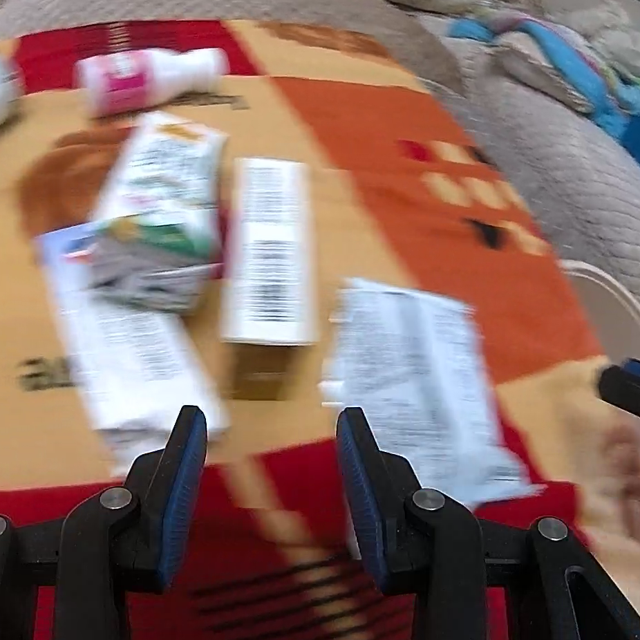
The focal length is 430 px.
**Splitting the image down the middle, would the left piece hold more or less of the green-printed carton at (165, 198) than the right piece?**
more

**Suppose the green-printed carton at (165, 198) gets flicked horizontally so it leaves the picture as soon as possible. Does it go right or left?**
left

